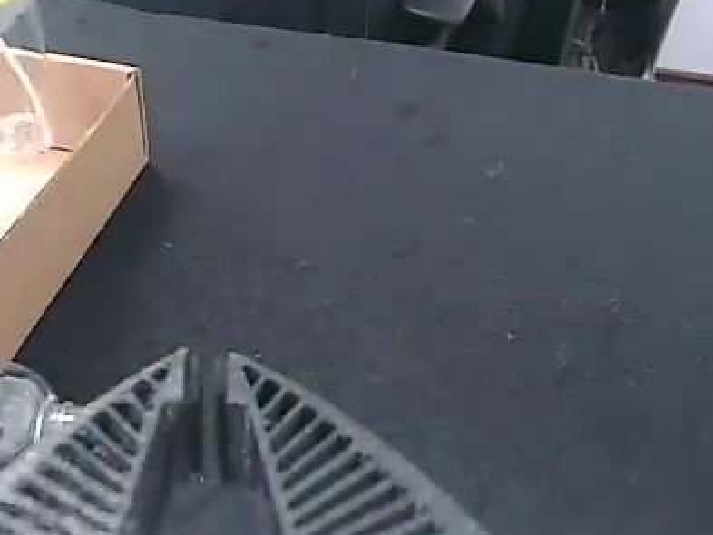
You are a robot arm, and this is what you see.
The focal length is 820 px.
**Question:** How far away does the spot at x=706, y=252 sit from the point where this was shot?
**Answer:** Somewhere near 13.2 in.

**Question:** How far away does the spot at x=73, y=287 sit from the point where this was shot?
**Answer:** Somewhere near 12.2 in.

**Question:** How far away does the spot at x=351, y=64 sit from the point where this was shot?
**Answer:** Somewhere near 16.7 in.

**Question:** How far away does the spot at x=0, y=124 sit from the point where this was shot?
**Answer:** Somewhere near 14.2 in.

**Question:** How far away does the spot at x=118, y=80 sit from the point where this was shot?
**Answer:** Somewhere near 13.3 in.

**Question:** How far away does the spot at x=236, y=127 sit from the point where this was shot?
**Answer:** Somewhere near 15.1 in.

